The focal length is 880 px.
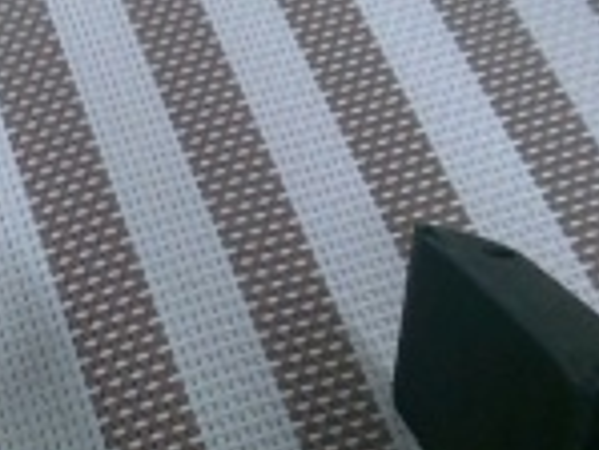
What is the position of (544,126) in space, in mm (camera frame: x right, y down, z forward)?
(34, -14, 137)

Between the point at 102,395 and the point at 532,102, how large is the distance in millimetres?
76

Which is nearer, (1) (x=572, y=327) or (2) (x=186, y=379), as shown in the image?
(1) (x=572, y=327)

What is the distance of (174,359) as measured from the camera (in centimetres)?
11.3

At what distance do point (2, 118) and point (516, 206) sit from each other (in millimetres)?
74

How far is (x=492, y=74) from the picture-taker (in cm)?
13.9

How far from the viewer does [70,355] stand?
0.362 ft

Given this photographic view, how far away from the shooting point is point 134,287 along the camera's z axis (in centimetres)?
11.6

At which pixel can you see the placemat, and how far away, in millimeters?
[223,343], 115 millimeters

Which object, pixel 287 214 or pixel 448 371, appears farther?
pixel 287 214

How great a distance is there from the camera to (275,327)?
0.12 m

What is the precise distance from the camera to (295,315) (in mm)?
119

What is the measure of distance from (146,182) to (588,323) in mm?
65

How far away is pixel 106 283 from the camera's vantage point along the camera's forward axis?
0.12m

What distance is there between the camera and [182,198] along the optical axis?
0.12 metres

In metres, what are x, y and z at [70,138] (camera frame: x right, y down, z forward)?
(-0.033, -0.012, 0.122)
